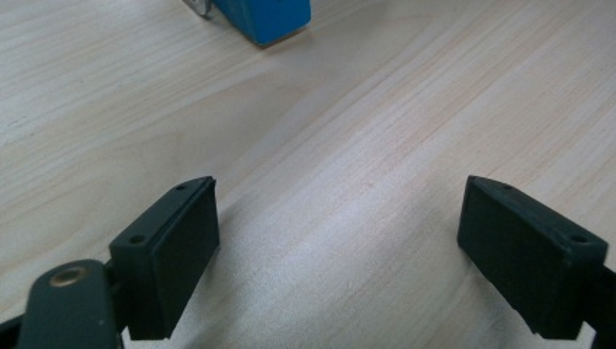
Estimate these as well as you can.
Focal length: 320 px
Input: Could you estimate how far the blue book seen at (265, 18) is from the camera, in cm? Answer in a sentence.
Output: The blue book seen at (265, 18) lies at roughly 13.3 cm from the camera.
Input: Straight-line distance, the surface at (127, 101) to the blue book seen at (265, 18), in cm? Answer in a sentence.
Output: The direct distance between the surface at (127, 101) and the blue book seen at (265, 18) works out to 6.8 cm.
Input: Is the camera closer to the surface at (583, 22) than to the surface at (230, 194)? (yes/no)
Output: No.
